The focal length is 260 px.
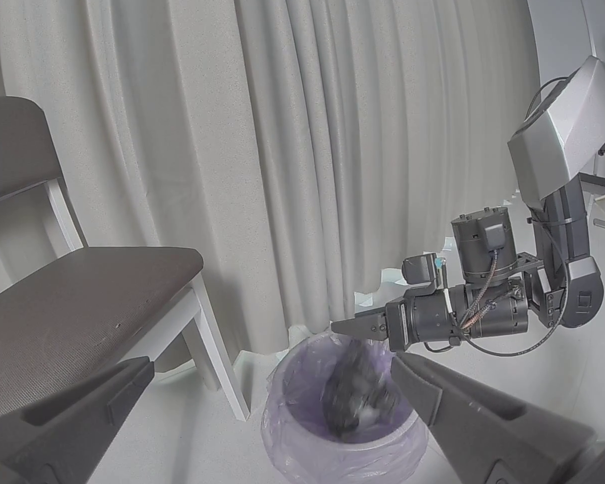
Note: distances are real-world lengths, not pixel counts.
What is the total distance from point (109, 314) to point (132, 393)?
219 millimetres

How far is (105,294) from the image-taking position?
0.26 metres

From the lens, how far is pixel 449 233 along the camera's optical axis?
1.14 meters

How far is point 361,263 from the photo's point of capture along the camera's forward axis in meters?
0.87

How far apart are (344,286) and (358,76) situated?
1.911ft

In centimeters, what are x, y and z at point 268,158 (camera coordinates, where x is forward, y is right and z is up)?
(60.0, -7.8, 19.9)

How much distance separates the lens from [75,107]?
13.63 inches

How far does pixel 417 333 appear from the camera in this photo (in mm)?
269

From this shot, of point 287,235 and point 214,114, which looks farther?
point 287,235

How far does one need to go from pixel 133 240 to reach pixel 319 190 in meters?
0.43

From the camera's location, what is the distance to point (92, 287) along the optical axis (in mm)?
283

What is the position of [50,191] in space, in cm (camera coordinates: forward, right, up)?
(40.1, -54.3, 10.8)

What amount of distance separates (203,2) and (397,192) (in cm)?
78.7

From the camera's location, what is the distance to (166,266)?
32.5 centimetres

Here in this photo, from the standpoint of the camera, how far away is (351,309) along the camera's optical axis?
79.3 centimetres

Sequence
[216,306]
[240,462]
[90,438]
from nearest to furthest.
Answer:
[90,438]
[240,462]
[216,306]

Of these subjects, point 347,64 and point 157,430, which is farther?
point 347,64

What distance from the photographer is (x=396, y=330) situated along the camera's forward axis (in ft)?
0.90

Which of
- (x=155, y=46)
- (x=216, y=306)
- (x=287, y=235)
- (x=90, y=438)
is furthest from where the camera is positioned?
(x=287, y=235)

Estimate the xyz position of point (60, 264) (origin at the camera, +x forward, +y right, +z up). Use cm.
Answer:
(36.7, -45.6, -4.8)

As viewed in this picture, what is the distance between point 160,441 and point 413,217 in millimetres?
1022

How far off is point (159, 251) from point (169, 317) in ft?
0.38

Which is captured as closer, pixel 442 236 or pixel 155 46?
pixel 155 46
